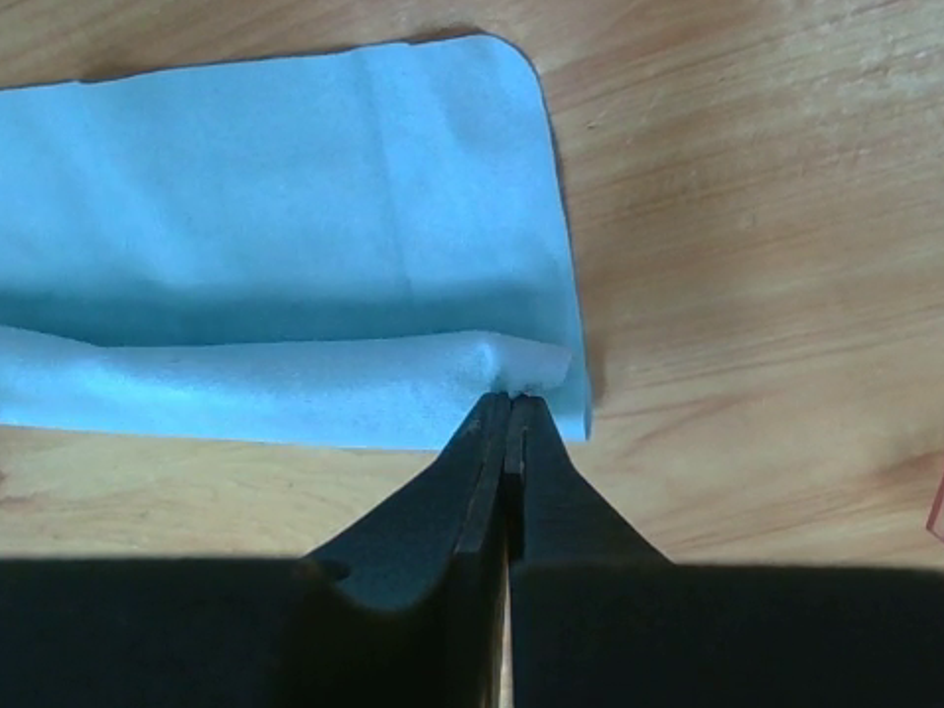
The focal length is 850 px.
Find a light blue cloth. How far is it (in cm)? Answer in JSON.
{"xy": [233, 251], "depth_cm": 16.1}
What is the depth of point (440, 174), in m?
0.14
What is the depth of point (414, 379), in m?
0.15
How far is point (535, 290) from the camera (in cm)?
15.3
